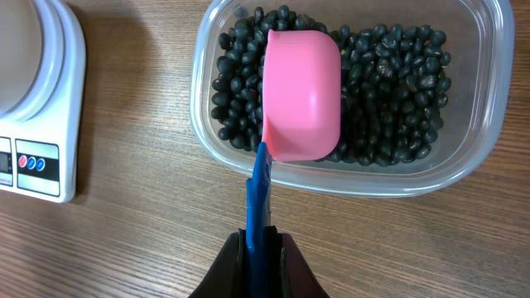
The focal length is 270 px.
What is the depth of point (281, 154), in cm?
13.2
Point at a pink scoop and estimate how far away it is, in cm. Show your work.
Position in the image: (302, 56)
Edge pixels: (300, 160), (302, 31)
Span in pixels = sqrt((302 - 300)^2 + (160 - 31)^2) = 129 px
True span: about 6.2 cm
Distance = focal length * true span / span in pixels = 270 * 6.2 / 129 = 13.0 cm
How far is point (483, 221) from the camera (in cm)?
18.0
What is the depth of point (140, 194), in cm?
26.4
